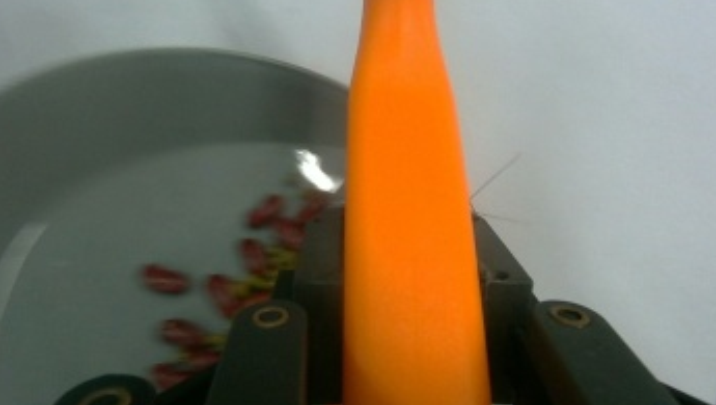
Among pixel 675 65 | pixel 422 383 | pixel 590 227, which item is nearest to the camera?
pixel 422 383

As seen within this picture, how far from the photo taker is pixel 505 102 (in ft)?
0.610

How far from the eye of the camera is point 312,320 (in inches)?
3.05

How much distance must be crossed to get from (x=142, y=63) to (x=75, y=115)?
0.092 feet

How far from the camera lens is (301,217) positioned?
0.163 m

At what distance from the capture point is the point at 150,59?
14.8cm

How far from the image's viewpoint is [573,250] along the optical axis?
0.522 ft

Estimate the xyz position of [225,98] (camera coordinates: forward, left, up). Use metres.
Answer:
(0.162, 0.047, 0.037)

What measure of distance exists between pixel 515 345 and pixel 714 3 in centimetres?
22.3

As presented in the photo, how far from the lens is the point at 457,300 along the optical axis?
0.073 metres

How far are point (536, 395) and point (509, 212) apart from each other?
10.4 centimetres

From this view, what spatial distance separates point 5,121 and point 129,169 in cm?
4.0

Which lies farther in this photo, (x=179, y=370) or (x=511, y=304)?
(x=179, y=370)

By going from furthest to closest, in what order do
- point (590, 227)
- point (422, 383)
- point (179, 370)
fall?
point (590, 227) > point (179, 370) > point (422, 383)

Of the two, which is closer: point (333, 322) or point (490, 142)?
point (333, 322)

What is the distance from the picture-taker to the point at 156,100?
0.156 meters

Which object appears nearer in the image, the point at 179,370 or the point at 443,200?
the point at 443,200

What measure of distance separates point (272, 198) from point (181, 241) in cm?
3.6

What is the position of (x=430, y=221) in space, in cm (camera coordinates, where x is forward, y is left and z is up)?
(7.9, -1.3, -0.3)

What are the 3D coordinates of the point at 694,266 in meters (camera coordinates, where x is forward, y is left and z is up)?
(0.157, -0.117, -0.023)

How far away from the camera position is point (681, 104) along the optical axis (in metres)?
0.186

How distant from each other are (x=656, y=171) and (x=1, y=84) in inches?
10.55

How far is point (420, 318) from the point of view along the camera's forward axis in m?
0.071
